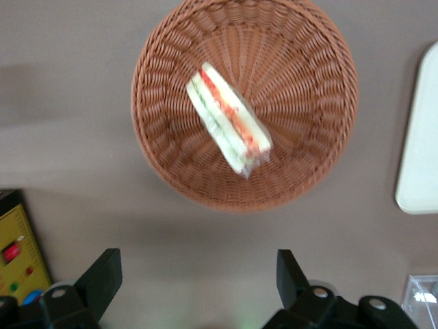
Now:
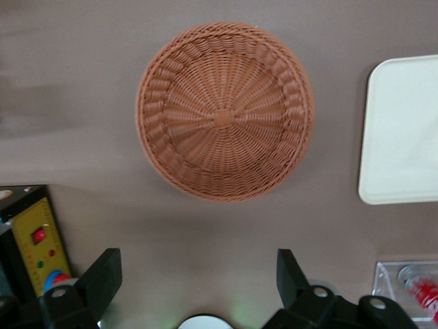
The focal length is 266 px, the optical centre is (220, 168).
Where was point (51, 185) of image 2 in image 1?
[27, 189]
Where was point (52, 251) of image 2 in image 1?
[29, 269]
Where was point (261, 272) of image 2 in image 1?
[276, 288]
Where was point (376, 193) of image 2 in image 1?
[415, 200]
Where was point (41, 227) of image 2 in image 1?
[14, 242]
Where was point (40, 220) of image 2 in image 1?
[14, 232]
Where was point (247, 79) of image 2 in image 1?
[272, 60]
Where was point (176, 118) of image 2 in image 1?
[182, 109]
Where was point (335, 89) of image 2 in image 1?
[378, 75]
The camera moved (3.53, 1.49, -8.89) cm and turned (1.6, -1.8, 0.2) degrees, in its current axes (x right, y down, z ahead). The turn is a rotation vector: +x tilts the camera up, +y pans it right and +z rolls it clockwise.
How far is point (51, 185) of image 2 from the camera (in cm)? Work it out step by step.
Same point in image 1: (27, 189)
Lens distortion: small
With the camera's turn undone = (27, 189) rotated by (-1.6, 1.8, -0.2) degrees = (39, 197)
Shift in x = 39 - 51 = -12 px
Pixels from centre = 39 - 220 = -181 px
Depth = (focal length · move right - pixels from centre · move ahead) / shift = (266 · 3.53 - (-181) · (-8.89)) / (-12) = (938.98 - 1609.09) / (-12) = -670.11 / (-12) = 55.8 cm
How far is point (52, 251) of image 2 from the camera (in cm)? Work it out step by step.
Same point in image 1: (29, 269)
Lens distortion: small
With the camera's turn undone = (29, 269) rotated by (-1.6, 1.8, -0.2) degrees = (40, 276)
Shift in y = 276 - 251 = 25 px
Pixels from centre = 276 - 168 = 108 px
Depth = (focal length · move down - pixels from centre · move ahead) / shift = (266 · 1.49 - 108 · (-8.89)) / 25 = (396.34 - (-960.12)) / 25 = 1356.46 / 25 = 54.3 cm
